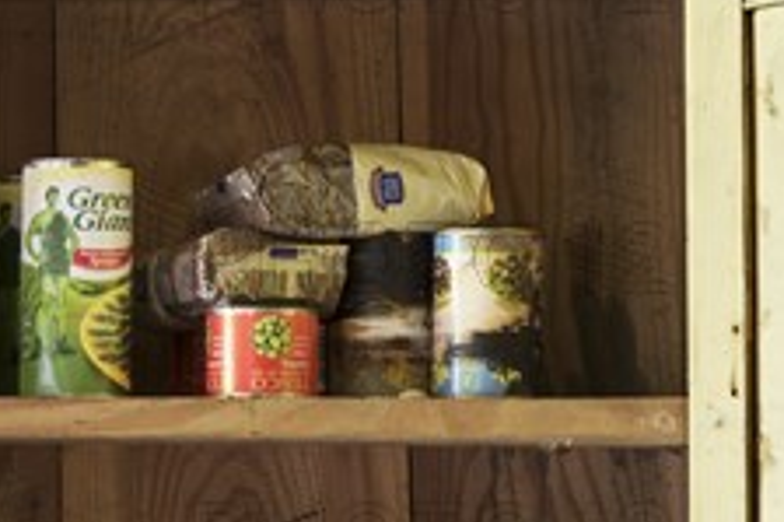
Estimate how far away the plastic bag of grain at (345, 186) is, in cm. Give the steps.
Endpoints: (197, 197), (493, 195)
True size ≈ 23.7 cm
Apparent size = √((493 - 197)² + (197 - 195)²) = 296 px
Focal length ≈ 2810 px
Distance = focal length × true size / apparent size = 2810 × 23.7 / 296 = 225.0 cm
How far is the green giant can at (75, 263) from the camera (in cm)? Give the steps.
Endpoints: (77, 158), (75, 398)
True size ≈ 18.9 cm
Apparent size = √((77 - 75)² + (398 - 158)²) = 240 px
Distance = focal length × true size / apparent size = 2810 × 18.9 / 240 = 221.3 cm
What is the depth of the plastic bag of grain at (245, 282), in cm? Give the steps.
Endpoints: (142, 283), (348, 268)
True size ≈ 16.4 cm
Apparent size = √((348 - 142)² + (283 - 268)²) = 207 px
Distance = focal length × true size / apparent size = 2810 × 16.4 / 207 = 222.6 cm
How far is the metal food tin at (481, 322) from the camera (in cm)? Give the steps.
Endpoints: (487, 226), (487, 397)
True size ≈ 13.5 cm
Apparent size = 397 - 226 = 171 px
Distance = focal length × true size / apparent size = 2810 × 13.5 / 171 = 221.8 cm
